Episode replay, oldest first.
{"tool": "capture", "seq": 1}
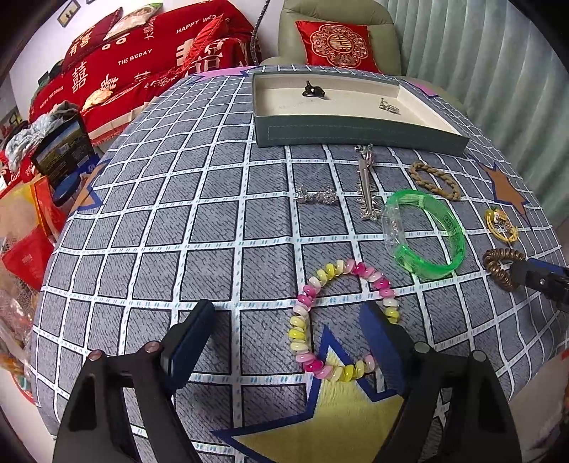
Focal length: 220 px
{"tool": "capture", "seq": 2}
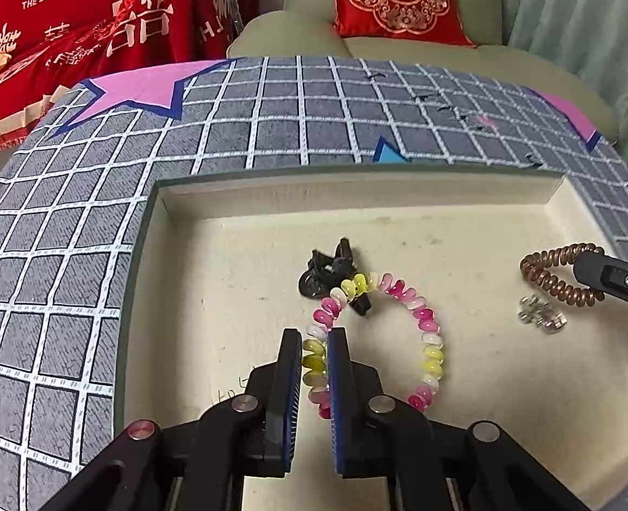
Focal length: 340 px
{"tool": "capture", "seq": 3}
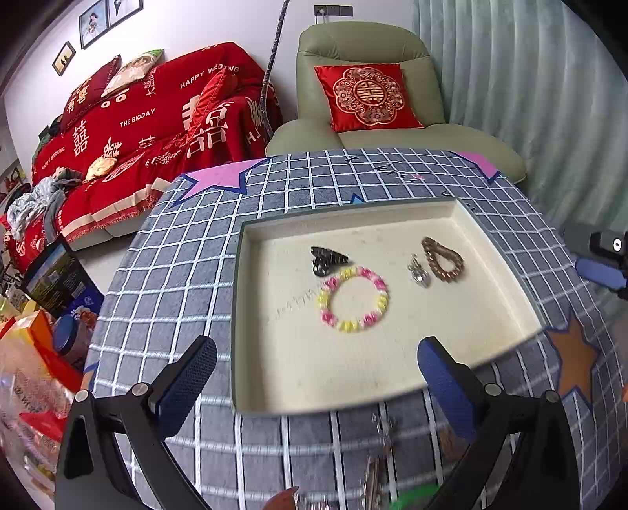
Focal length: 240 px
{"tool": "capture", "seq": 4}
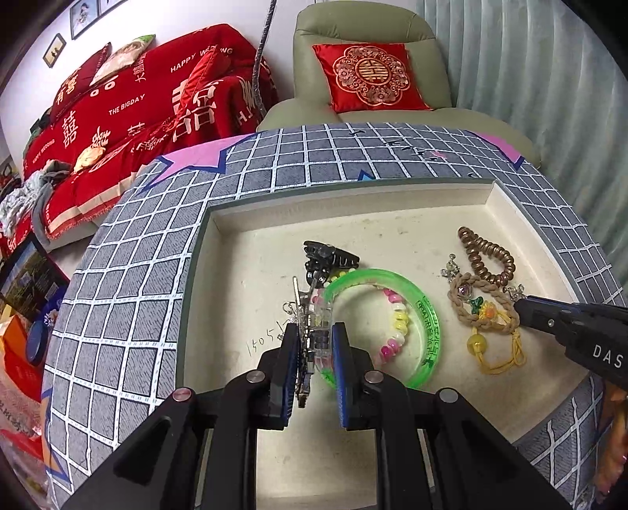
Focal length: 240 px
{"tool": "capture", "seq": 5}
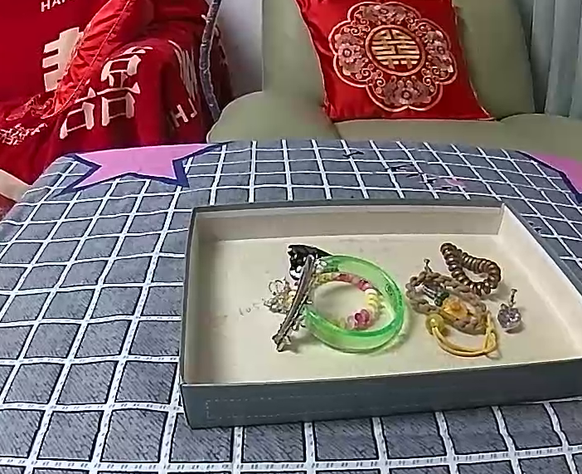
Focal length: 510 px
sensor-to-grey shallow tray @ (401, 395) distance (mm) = 269
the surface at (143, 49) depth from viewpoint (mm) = 1011
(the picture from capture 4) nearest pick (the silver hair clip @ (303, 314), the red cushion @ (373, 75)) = silver hair clip
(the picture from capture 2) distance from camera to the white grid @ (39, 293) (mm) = 156
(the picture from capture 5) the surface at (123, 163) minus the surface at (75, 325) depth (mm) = 283
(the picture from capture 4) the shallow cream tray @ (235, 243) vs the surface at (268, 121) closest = shallow cream tray @ (235, 243)
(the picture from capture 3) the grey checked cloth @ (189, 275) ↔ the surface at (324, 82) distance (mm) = 1036
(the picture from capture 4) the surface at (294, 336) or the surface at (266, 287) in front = surface at (294, 336)
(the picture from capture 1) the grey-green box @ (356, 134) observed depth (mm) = 201
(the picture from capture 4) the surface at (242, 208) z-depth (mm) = 190
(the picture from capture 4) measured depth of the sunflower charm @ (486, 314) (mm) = 132
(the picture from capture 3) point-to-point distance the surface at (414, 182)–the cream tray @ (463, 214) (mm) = 125
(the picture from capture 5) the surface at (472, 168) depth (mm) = 629
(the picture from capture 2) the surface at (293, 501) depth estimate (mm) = 110
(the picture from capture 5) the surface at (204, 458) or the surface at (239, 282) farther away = surface at (239, 282)
